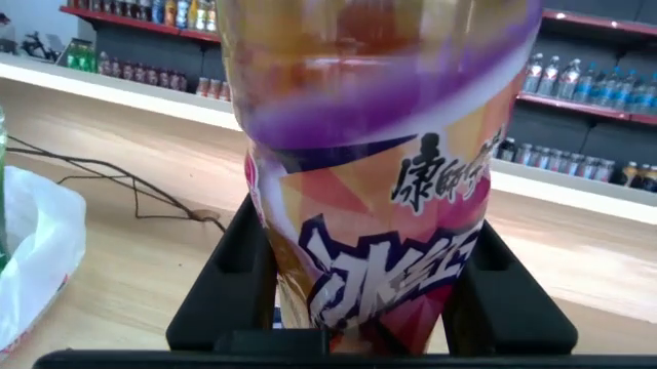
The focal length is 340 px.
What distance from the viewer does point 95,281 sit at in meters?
0.33

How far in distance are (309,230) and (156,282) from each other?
33.6 cm

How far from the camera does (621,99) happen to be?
152.1 cm

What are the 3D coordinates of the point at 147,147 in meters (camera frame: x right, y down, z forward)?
(-0.285, -0.059, 0.529)

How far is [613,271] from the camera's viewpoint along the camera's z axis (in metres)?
0.44

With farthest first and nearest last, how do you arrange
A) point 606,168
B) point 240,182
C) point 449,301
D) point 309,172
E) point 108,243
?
point 606,168 > point 240,182 > point 108,243 > point 449,301 > point 309,172

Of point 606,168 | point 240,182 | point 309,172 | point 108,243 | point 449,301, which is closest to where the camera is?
point 309,172

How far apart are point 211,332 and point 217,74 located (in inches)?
77.03

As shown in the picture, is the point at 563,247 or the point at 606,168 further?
the point at 606,168

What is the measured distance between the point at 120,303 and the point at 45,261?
79mm

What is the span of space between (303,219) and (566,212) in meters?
0.48

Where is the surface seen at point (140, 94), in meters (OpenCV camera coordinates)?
(-0.230, -0.110, 0.409)

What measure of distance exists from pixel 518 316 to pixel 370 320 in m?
0.03

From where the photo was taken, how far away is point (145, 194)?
521 millimetres

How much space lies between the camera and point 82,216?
1.019 feet

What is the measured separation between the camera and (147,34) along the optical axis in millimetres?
1803

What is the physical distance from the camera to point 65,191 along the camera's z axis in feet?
1.03

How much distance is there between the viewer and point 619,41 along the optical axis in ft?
4.92

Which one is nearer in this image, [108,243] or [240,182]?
[108,243]

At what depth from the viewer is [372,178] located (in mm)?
60

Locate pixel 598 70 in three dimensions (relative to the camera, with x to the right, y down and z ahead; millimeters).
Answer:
(1286, -540, 1565)

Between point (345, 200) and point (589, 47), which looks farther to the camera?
point (589, 47)
